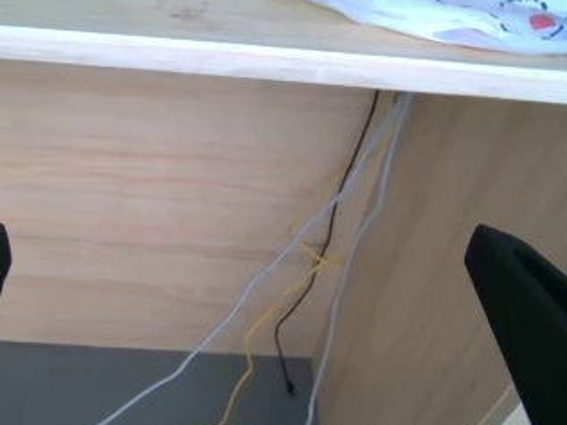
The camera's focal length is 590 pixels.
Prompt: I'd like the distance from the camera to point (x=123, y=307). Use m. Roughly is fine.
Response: 1.15

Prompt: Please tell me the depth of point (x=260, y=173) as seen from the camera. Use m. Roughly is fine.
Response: 0.93

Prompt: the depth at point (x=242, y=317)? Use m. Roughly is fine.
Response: 1.20

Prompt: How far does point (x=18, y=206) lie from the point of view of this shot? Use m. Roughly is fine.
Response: 0.94

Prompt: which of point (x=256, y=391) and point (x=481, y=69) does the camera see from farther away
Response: point (x=256, y=391)

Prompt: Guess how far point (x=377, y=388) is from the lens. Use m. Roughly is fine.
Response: 0.93

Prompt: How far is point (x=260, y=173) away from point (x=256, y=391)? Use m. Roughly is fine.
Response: 0.56

